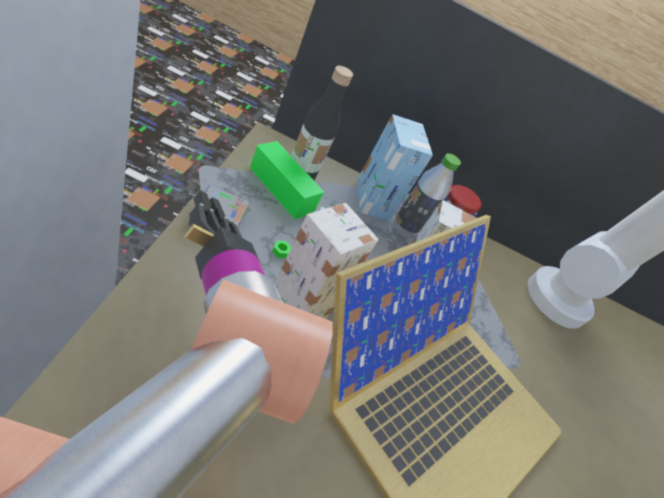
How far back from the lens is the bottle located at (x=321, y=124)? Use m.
I'd say 0.797 m.
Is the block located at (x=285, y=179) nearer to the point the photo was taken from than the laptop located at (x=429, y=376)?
No
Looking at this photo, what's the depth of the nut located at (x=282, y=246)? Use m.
It's about 0.767 m away.
